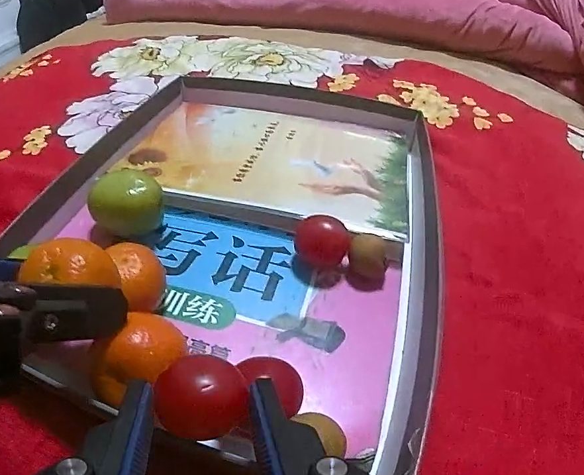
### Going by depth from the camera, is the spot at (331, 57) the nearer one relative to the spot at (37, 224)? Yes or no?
no

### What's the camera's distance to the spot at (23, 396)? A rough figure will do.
15 cm

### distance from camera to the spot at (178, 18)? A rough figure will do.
68 cm

